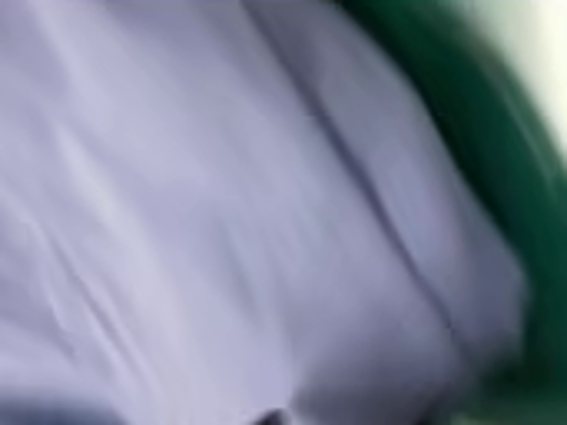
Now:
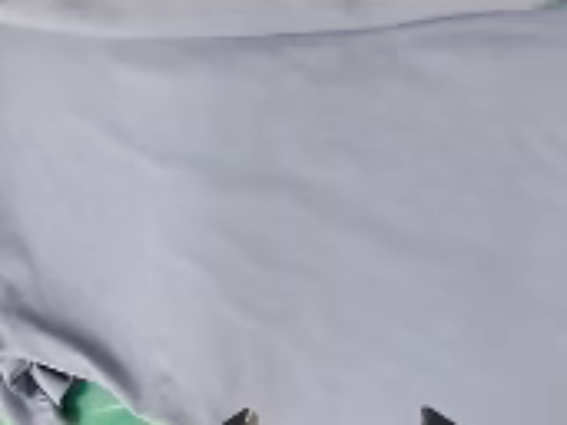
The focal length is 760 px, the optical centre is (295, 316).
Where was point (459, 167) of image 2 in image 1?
out of view
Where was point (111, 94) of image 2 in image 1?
out of view
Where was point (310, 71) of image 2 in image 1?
out of view
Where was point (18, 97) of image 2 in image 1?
out of view
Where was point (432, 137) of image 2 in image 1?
out of view
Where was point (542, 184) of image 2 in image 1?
out of view
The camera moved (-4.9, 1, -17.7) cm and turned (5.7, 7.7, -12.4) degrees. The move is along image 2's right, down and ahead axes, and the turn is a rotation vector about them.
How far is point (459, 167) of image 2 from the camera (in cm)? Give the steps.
Match in image 1: out of view, so can't triangulate
Depth by eye ≈ 29.9 cm
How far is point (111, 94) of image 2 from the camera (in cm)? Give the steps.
Match in image 1: out of view, so can't triangulate
Depth by eye ≈ 39.5 cm
